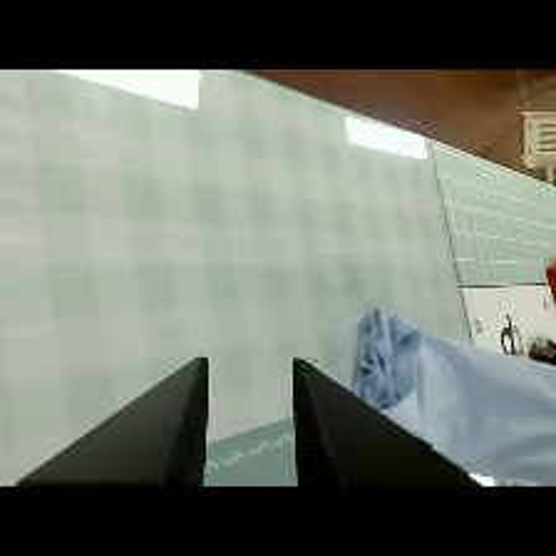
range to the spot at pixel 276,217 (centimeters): 63.5
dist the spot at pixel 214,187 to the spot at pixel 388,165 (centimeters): 37.3
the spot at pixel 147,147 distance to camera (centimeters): 52.0
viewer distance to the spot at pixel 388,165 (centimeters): 85.6
